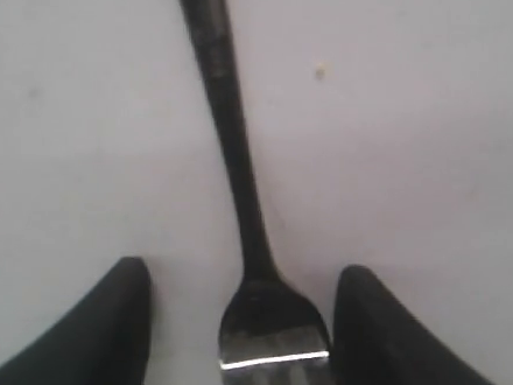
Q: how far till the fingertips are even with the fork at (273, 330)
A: Roughly 0.010 m
